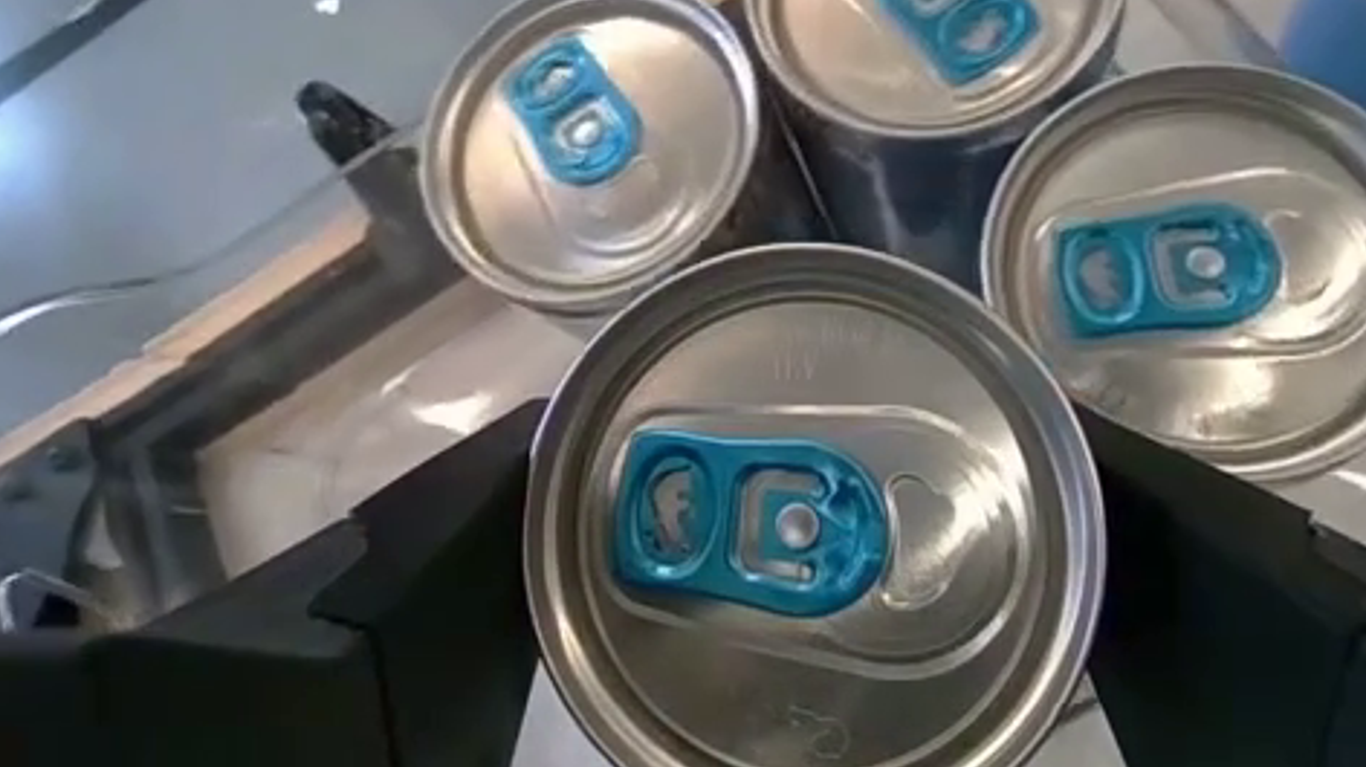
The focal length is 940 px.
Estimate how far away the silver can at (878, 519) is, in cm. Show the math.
Actual size ≈ 4.9 cm
Edge pixels: (527, 523), (1100, 517)
Size in pixels = √((1100 − 527)² + (523 − 517)²) = 573 px
Depth = focal length × actual size ÷ size in pixels = 940 × 4.9 ÷ 573 = 8.0 cm
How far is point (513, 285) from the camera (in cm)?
13.1
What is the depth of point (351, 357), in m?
0.299
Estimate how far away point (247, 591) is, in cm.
6.2
